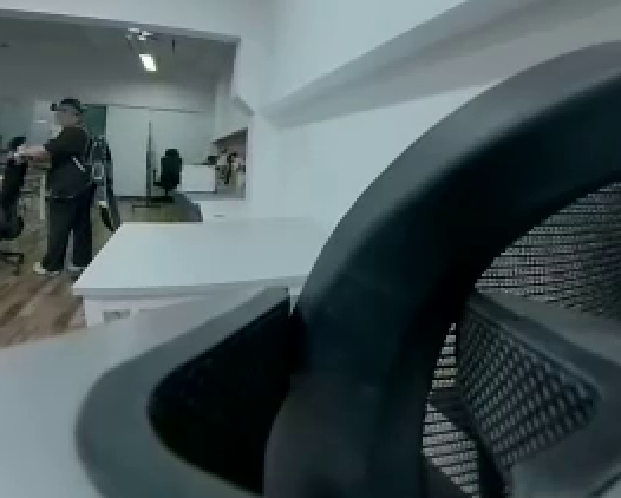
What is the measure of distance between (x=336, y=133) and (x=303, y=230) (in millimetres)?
520

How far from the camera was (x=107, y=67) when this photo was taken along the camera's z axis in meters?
4.80

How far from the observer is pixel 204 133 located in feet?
18.69

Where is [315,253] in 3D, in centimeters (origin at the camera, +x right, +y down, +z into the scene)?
(1.7, 1.9, 142.1)

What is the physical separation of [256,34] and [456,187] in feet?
10.02

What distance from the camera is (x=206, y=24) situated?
2.44 m

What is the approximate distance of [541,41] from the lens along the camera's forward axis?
597 mm

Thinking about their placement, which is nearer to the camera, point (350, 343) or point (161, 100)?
point (350, 343)

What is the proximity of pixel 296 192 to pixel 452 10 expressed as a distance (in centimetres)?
178.0

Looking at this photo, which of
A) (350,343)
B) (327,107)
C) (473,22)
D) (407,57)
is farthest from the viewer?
(327,107)

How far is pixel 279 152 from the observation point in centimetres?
272.2

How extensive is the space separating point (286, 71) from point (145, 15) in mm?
1413

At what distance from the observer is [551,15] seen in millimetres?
551

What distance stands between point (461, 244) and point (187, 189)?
11.217ft

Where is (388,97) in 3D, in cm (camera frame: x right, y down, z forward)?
(28.4, -55.5, 122.1)

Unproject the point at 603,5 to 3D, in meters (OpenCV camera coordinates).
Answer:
(0.576, -0.441, 0.439)

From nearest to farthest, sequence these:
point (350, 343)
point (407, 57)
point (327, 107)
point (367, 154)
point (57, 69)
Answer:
point (350, 343) < point (407, 57) < point (367, 154) < point (327, 107) < point (57, 69)

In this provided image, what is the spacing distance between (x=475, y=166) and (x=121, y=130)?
627.0cm

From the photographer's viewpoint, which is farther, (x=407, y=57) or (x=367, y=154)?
(x=367, y=154)

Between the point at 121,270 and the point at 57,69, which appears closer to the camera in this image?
the point at 121,270

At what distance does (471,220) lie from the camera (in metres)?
0.09

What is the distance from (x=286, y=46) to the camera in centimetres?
191.0

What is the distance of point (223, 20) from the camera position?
246.7 centimetres
